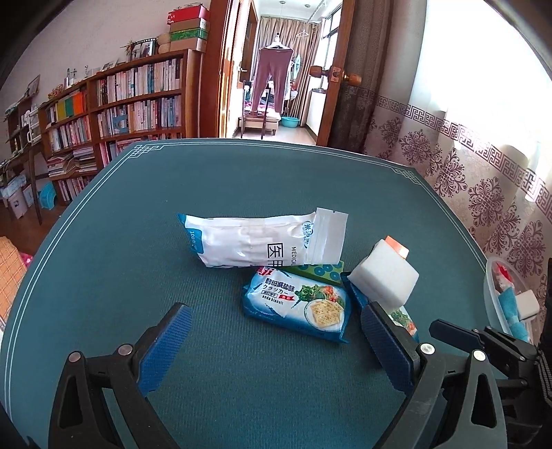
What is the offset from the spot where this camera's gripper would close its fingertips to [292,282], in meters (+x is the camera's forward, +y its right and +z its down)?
(0.041, 0.012, -0.003)

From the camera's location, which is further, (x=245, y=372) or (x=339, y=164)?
(x=339, y=164)

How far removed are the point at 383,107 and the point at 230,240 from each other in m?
0.888

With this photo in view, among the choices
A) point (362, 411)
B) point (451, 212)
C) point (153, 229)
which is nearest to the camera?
point (362, 411)

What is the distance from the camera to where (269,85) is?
2.098 meters

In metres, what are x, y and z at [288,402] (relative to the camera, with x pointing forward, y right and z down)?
(0.121, 0.008, 0.115)

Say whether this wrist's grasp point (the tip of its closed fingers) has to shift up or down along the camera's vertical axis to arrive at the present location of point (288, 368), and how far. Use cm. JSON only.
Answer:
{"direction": "down", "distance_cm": 6.0}

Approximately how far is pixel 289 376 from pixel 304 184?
27.2 cm

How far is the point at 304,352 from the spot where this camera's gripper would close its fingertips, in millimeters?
60

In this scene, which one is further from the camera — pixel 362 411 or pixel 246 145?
pixel 246 145

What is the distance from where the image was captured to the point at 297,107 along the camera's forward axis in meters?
3.587

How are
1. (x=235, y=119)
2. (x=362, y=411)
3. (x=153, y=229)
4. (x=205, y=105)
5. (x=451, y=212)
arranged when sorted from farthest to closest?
(x=235, y=119), (x=205, y=105), (x=451, y=212), (x=153, y=229), (x=362, y=411)

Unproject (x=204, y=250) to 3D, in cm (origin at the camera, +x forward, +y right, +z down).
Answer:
(16.3, -5.9, 0.6)

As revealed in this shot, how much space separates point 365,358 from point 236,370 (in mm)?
107

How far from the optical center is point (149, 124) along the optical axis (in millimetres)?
1043

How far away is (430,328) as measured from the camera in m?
0.148

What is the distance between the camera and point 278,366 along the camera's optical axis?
142 millimetres

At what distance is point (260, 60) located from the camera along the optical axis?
181.8 centimetres

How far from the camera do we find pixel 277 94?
2.146m

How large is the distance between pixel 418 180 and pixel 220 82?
4.222ft

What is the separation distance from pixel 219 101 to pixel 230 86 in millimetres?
1171

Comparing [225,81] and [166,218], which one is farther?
[225,81]

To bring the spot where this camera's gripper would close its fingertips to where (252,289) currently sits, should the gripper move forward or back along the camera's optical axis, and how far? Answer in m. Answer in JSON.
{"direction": "forward", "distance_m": 0.032}

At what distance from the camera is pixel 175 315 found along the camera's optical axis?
0.302 ft

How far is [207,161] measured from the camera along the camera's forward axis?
348mm

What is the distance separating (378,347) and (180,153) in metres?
0.437

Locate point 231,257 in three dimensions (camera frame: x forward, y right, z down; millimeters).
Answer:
(167, -37, 12)
